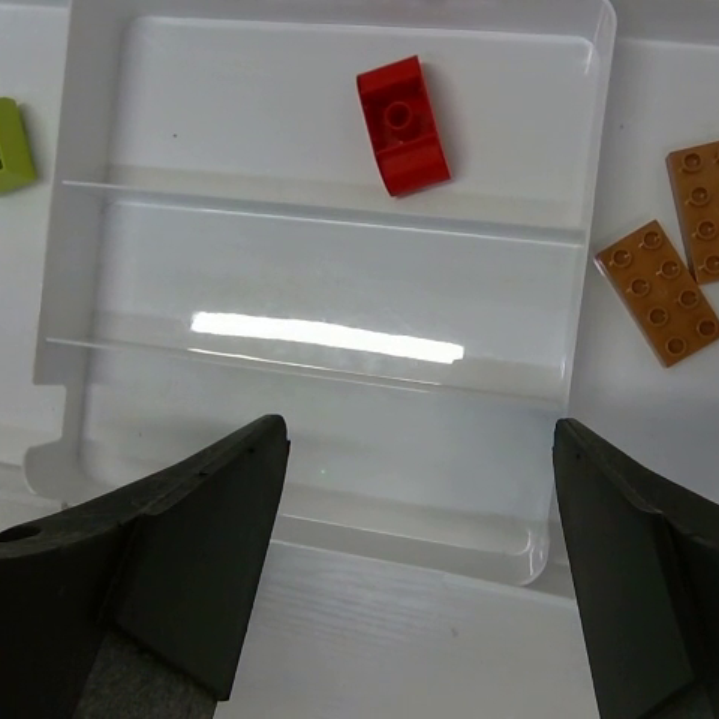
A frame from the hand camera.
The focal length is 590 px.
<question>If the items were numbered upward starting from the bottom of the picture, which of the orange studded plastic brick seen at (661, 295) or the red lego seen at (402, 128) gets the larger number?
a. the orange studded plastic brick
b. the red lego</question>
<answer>b</answer>
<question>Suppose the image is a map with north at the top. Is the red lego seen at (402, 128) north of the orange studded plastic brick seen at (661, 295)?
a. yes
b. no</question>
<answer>a</answer>
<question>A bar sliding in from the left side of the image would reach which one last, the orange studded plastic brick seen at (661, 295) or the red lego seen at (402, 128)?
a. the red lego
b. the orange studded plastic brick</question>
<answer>b</answer>
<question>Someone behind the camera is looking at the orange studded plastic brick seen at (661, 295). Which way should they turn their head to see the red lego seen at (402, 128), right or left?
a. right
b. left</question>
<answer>b</answer>
